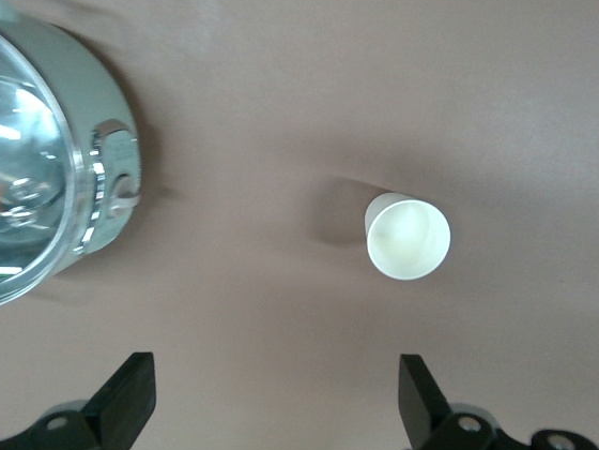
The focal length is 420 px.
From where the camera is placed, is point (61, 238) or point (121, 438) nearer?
point (121, 438)

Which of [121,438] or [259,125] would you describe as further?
[259,125]

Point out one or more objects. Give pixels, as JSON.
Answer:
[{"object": "glass lid", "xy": [21, 163]}]

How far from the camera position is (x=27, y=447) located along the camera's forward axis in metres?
0.101

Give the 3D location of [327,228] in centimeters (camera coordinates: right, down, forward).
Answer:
(3.2, 0.4, 46.4)

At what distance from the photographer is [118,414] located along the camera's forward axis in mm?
124

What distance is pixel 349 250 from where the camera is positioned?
18.57 inches

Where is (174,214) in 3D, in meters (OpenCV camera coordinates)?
(-0.137, -0.011, 0.458)

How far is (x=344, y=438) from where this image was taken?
0.545 meters

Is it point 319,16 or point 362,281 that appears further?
point 362,281

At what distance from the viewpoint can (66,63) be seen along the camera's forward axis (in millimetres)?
329

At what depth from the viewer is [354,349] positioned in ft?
1.667

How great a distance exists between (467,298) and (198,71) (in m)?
0.394

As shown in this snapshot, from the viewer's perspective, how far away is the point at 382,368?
0.516 m

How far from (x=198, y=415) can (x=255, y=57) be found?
1.434ft

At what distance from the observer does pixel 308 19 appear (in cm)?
40.3

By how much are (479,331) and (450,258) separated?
105 millimetres

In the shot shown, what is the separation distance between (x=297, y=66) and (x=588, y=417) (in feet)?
1.883
